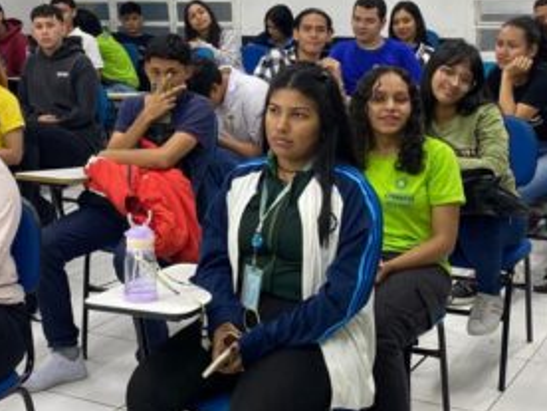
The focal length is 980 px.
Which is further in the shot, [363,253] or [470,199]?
[470,199]

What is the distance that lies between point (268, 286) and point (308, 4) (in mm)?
6396

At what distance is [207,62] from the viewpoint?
3955mm

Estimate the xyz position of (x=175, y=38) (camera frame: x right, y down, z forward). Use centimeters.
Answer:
(-38, -65, 379)

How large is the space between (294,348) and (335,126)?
1.86 feet

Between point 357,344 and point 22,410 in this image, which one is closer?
point 357,344

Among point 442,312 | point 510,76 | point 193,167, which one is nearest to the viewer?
point 442,312

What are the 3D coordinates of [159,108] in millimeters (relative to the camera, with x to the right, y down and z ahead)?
(-431, -367, 3675)

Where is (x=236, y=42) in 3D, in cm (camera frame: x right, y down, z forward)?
(-33, -143, 859)

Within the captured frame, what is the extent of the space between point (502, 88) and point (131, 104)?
5.99 feet

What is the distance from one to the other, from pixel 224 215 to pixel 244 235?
0.09 m

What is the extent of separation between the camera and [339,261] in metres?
2.42

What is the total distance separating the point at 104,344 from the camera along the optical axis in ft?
14.1

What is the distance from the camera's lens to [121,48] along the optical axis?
7648 mm

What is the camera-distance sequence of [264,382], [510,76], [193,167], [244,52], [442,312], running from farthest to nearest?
1. [244,52]
2. [510,76]
3. [193,167]
4. [442,312]
5. [264,382]

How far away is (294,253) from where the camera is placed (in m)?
2.50

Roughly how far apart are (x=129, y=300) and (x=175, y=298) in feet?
0.39

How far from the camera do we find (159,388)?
2437 millimetres

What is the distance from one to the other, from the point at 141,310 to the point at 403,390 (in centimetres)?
81

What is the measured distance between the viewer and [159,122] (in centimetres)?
370

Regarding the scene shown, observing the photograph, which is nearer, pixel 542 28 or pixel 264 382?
pixel 264 382

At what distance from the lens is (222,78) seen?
4.14 m

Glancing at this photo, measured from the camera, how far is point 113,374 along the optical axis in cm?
398
